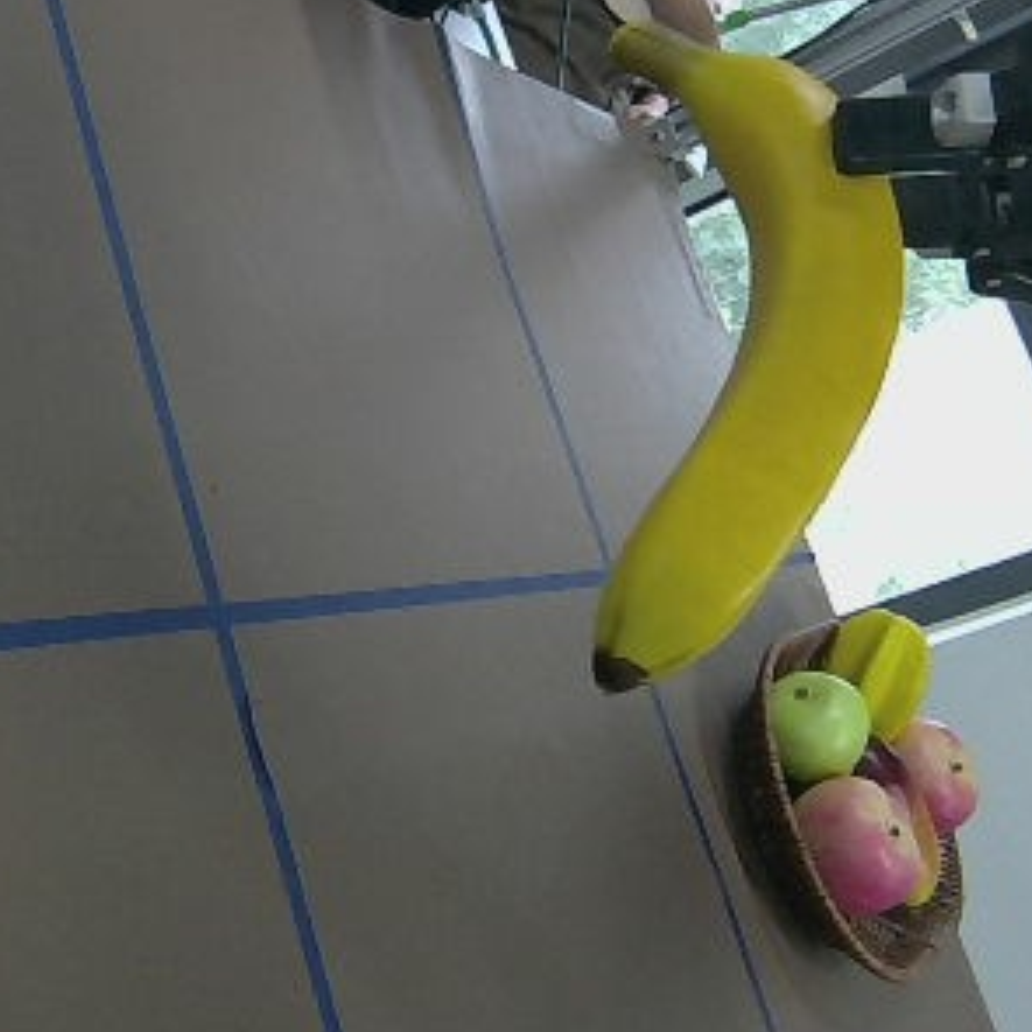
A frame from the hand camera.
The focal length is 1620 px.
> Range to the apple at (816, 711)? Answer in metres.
The apple at (816, 711) sits about 1.048 m away.
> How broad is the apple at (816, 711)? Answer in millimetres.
That'd be about 59 mm.
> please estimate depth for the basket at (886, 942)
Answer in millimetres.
Maybe 1063 mm.
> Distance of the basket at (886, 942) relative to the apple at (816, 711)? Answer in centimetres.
That's roughly 16.3 cm.
